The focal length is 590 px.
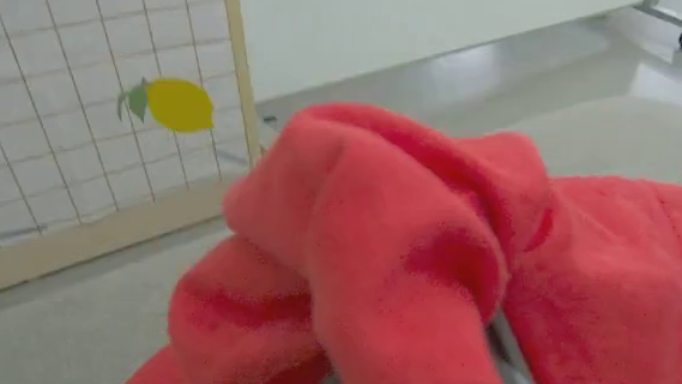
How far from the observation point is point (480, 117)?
128.4 centimetres

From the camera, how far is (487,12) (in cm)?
123.6

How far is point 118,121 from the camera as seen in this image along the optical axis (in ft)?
2.651

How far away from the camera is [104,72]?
76.8 cm

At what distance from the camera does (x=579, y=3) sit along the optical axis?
4.421ft

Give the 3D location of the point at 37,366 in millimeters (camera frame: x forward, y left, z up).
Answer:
(295, 147, -85)

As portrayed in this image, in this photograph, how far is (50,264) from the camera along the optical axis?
0.875 m

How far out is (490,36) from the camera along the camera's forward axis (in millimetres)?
1276

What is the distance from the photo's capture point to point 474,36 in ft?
4.109

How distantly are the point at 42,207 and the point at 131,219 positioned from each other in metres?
0.117

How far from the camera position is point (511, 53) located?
1.471m

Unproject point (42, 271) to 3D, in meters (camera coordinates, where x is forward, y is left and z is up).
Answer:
(0.874, 0.422, -0.114)

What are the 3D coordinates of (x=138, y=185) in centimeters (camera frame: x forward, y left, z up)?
(87.4, 28.5, 0.9)
